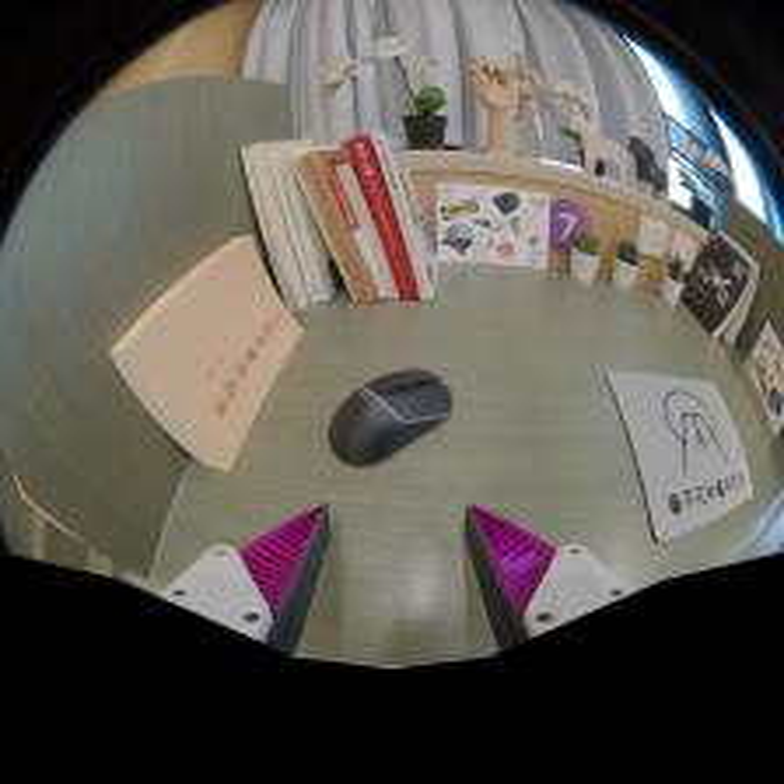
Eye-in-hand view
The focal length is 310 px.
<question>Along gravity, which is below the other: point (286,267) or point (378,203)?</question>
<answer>point (286,267)</answer>
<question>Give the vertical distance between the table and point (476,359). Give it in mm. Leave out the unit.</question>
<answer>0</answer>
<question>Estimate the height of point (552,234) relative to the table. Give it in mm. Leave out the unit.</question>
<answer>65</answer>
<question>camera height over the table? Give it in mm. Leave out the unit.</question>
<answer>212</answer>
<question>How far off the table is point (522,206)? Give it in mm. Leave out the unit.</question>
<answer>112</answer>
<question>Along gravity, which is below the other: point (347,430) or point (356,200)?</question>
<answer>point (347,430)</answer>
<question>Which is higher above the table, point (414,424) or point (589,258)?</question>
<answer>point (589,258)</answer>
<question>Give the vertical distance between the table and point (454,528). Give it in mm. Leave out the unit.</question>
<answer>0</answer>
